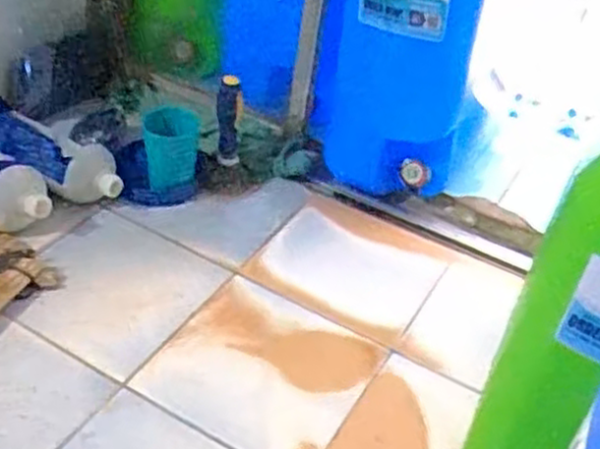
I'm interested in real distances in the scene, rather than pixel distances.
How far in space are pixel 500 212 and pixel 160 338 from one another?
0.466 metres

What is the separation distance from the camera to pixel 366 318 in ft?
2.950

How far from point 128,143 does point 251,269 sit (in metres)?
0.241

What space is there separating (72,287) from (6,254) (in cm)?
8.0

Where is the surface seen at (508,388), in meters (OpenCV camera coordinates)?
(0.164, 0.130, 0.614)

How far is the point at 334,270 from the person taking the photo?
0.935m

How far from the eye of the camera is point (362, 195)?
1.030 metres

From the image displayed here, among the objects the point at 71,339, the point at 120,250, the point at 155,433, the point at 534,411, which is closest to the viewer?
the point at 534,411

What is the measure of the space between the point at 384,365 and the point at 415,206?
0.290m

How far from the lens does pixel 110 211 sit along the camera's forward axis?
3.100 feet

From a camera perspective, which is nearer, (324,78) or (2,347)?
(2,347)

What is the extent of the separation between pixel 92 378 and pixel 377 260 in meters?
0.376

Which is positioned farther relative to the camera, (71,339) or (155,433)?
(71,339)

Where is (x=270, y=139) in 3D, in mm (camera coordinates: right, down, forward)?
(-40, -115, 1033)

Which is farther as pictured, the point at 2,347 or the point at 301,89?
the point at 301,89

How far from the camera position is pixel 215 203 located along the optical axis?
3.185ft

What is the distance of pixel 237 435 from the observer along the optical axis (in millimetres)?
722

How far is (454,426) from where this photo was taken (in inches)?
30.14

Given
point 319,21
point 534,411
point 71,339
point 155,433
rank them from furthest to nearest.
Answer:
point 319,21, point 71,339, point 155,433, point 534,411

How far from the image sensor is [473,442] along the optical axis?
66.6cm

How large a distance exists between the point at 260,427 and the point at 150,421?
0.344ft

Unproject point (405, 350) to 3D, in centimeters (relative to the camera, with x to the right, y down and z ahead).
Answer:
(11.3, 13.5, 82.7)

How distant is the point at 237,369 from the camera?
30.39 inches
